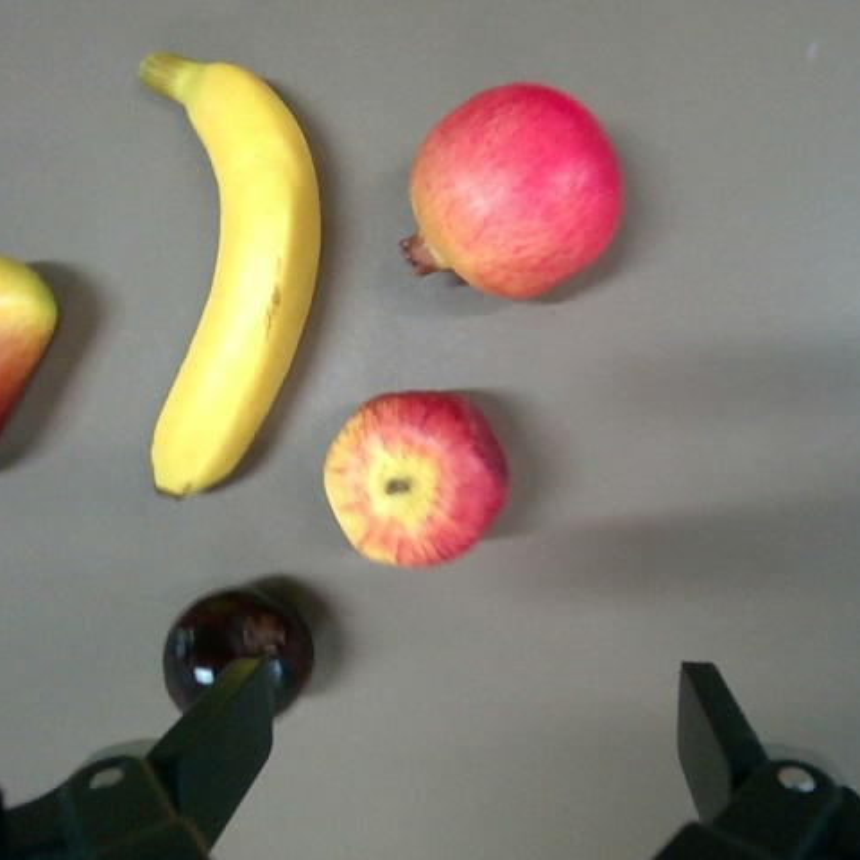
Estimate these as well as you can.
In a horizontally flipped copy of this photo, which side would the yellow banana be on compared with the apple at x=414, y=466, left or right?
right

In a mirrored, selfie-style preview of this shot, which way from the apple is the small dark fruit at x=228, y=626: right or left?
right

Someone behind the camera has a finger on the evenly pinkish-red round fruit at x=515, y=178. Should I tell them to slide it left or right to reach the small dark fruit at x=228, y=626?
left

Moving your eyes downward from the top of the picture, which do you hit first: the apple or the small dark fruit at x=228, y=626?
the apple

With pixel columns counted from the left edge, is the yellow banana's column minus the centre column negative or positive?
negative

